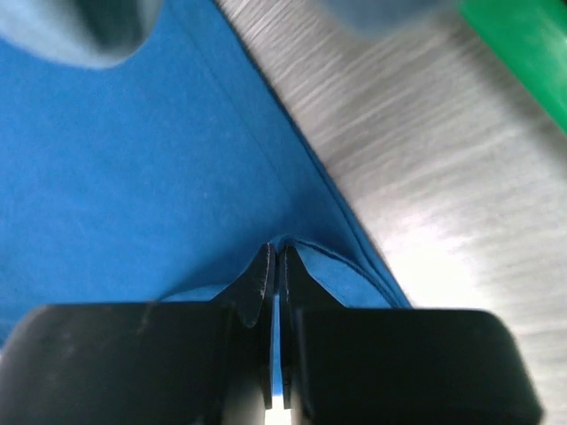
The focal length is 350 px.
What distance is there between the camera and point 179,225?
218 mm

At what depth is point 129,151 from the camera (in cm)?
20.6

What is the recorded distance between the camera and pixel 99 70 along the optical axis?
7.30 inches

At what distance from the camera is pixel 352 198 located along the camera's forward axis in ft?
0.533

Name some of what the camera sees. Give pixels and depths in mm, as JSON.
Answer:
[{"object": "shirt", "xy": [133, 177], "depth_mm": 215}]

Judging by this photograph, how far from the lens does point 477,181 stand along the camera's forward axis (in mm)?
137

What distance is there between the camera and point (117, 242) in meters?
0.254

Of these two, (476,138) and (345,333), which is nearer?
(345,333)

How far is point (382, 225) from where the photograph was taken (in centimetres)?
16.3

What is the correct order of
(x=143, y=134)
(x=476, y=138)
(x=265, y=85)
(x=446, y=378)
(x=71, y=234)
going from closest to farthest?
(x=446, y=378) < (x=476, y=138) < (x=265, y=85) < (x=143, y=134) < (x=71, y=234)

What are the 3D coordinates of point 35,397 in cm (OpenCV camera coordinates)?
(-2.1, 1.6, 2.9)

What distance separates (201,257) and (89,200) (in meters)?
0.095

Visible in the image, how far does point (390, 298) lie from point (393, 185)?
61 millimetres

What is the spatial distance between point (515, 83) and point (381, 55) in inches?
1.84

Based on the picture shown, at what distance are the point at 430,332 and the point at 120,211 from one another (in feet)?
0.787

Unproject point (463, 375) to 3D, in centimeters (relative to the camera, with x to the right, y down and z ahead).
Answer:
(1.6, 1.5, 3.0)

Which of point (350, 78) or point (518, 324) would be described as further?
point (518, 324)

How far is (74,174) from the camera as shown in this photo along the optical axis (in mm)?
237
